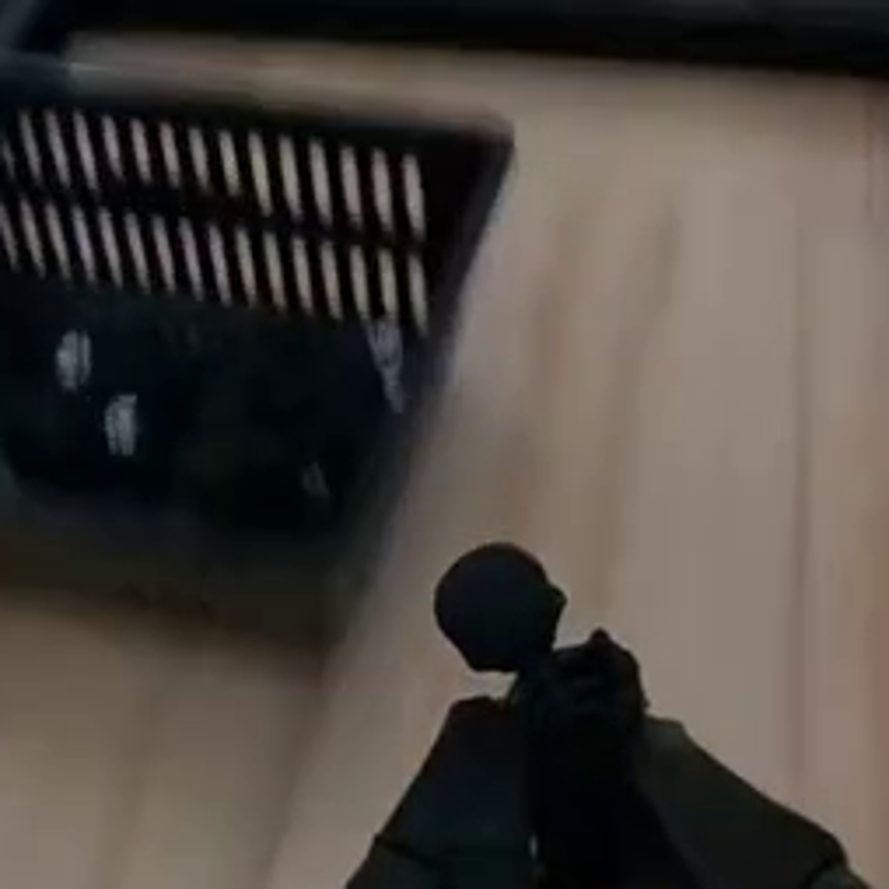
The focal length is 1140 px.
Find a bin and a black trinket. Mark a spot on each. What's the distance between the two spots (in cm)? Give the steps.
Bin: pixel (26, 288), depth ≈ 27.8 cm
Black trinket: pixel (498, 596), depth ≈ 10.7 cm
Gap in the image plane ≈ 14.1 cm
Depth gap = 27.8 − 10.7 = 17.1 cm
Straight-line distance = √(gap in the image plane² + depth gap²) = √(14.1² + 17.1²) = 22.2 cm
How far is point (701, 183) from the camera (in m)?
0.30
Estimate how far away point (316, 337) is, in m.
0.26
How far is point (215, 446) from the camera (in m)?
0.24
